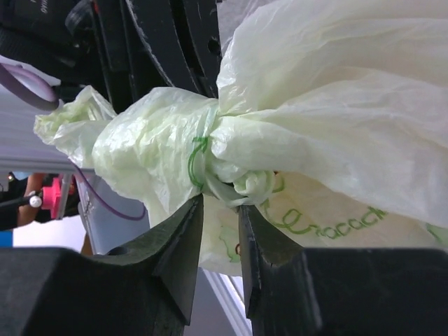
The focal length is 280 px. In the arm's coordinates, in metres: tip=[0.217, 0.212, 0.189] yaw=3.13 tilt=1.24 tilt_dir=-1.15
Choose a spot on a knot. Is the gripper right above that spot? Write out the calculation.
Knot: at (225, 176)
Going straight down, the gripper lands at: (219, 200)
Error right in the picture ≈ 0.021 m
Error up in the picture ≈ 0.010 m
Picture right, in the arm's axes = (cos(yaw), sin(yaw)) = (cos(3.13), sin(3.13)) = (-1.000, 0.012)
Picture up, in the arm's axes = (-sin(yaw), cos(yaw)) = (-0.012, -1.000)
Move = error right × picture right + error up × picture up = 0.021 × (-1.000, 0.012) + 0.010 × (-0.012, -1.000) = (-0.021, -0.010) m
New position = tip + move = (0.217, 0.212) + (-0.021, -0.010) = (0.196, 0.202) m
Length of the move = √((-0.021)² + (-0.010)²) = 0.023 m
Lined up (within 0.02 m)? 0.023 ≥ 0.02, so no
